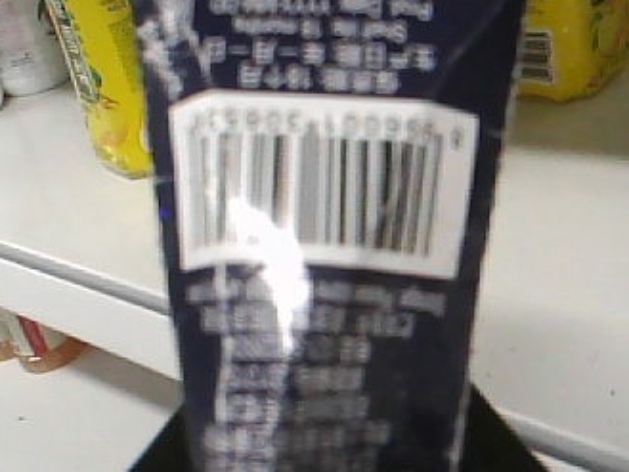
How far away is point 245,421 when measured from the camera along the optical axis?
8.3 centimetres

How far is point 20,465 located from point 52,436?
0.112 ft

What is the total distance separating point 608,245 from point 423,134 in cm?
30.7

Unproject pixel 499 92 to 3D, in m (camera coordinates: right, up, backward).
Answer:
(0.017, 0.013, -0.085)

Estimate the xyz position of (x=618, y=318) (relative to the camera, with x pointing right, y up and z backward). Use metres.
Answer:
(0.107, -0.029, -0.333)

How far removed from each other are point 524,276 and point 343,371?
0.974 ft

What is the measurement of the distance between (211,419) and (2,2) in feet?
2.195

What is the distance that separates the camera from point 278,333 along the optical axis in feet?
0.270

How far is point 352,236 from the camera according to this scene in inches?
3.27

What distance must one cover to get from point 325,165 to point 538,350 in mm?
262

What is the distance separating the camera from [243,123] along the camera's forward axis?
8.4 cm

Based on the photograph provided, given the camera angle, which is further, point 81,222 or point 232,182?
point 81,222

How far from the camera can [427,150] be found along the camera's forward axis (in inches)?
3.31

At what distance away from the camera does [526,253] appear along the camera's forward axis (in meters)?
0.383

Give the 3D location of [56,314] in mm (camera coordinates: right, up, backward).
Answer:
(-133, -41, -489)

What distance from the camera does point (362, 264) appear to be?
0.083m

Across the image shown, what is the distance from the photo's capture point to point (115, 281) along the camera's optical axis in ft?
1.464

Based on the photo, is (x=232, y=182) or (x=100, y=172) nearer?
(x=232, y=182)

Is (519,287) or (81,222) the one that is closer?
(519,287)

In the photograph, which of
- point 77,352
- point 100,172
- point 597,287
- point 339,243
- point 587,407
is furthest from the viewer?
point 77,352

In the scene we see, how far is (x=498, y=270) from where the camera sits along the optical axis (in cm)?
37.8

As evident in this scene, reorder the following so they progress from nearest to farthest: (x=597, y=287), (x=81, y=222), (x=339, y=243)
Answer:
(x=339, y=243) → (x=597, y=287) → (x=81, y=222)
